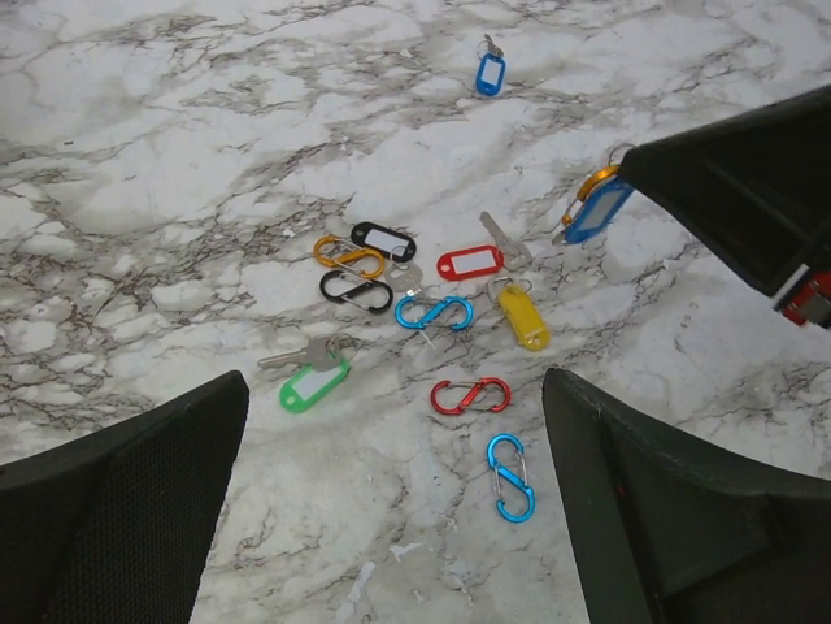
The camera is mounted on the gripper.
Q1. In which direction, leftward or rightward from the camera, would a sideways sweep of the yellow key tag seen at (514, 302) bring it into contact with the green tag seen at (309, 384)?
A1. Leftward.

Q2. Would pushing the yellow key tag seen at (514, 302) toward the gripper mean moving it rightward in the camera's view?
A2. No.

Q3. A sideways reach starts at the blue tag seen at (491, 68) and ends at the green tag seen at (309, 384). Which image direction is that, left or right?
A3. Left.

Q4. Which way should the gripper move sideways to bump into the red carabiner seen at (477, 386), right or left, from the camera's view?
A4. Right.

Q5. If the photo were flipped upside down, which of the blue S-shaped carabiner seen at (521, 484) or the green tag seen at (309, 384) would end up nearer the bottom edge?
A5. The green tag.

